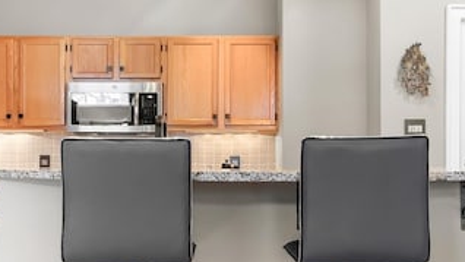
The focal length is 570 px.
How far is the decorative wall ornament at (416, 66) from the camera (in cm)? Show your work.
Endpoints: (416, 42), (416, 97)
Actual size ≈ 36.9 cm
Apparent size = 97 - 42 = 55 px
Distance from the camera = focal length · actual size / apparent size = 570 · 36.9 / 55 = 382.4 cm
